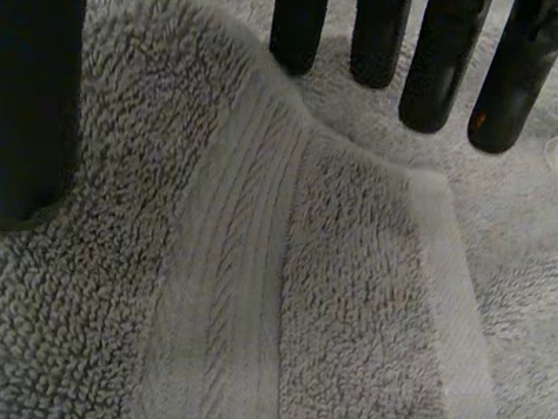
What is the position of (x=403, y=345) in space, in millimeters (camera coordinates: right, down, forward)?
(36, 39, 158)

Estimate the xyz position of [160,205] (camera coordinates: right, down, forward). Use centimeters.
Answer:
(-2.9, -0.1, 13.8)

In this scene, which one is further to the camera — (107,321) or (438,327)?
(438,327)

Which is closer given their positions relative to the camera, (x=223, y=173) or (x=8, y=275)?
(x=8, y=275)

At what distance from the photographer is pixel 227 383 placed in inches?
5.11

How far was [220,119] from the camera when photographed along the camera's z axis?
151mm

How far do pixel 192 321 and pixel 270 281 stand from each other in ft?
0.079

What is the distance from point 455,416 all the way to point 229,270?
0.260ft

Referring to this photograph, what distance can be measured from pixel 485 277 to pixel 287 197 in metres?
0.096

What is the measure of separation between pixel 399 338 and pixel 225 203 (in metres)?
0.064

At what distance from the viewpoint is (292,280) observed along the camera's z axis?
152 mm

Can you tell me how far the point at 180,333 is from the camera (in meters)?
0.130

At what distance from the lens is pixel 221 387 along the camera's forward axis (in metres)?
0.129

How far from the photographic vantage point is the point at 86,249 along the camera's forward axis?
0.416 feet

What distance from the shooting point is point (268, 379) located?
0.446ft

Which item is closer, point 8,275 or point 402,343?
point 8,275

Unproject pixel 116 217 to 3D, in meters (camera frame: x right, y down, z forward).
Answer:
(-0.039, 0.002, 0.131)

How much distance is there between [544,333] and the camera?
0.210m

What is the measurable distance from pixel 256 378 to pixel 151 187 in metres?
0.054

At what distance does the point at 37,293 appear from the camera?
12.0 cm
